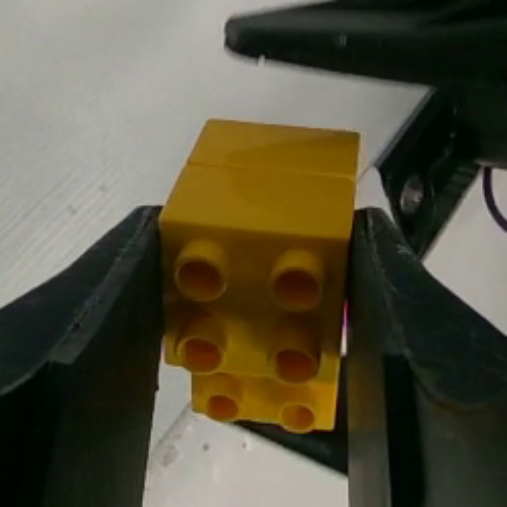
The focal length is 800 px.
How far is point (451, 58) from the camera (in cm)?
14.0
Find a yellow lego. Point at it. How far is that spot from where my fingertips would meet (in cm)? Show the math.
Where the fingertips would meet: pixel (245, 227), depth ≈ 14.9 cm
Yellow lego: pixel (263, 186), depth ≈ 14.3 cm
Forward = object depth − fingertip depth = 14.3 − 14.9 = -0.6 cm
Right of the fingertips ≈ 0.3 cm
Down from the fingertips ≈ -0.8 cm
Straight-line distance = √(forward² + right² + down²) = √((-0.6)² + 0.3² + (-0.8)²) = 1.0 cm
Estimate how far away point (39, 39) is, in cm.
30.3
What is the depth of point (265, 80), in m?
0.414
